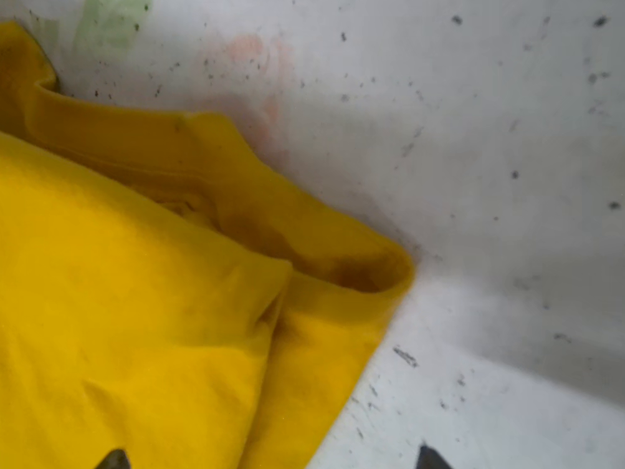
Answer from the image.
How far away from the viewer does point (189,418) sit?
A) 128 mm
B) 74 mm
A)
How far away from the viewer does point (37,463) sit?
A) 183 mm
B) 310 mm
A)
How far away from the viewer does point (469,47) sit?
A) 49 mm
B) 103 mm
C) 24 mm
B)
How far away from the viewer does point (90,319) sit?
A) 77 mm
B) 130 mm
B)
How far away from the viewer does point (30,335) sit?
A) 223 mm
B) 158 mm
B)
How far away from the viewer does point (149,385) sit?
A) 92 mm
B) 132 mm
B)
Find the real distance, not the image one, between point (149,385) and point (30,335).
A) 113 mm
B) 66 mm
B)
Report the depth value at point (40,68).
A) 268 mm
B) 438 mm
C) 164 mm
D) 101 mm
C)
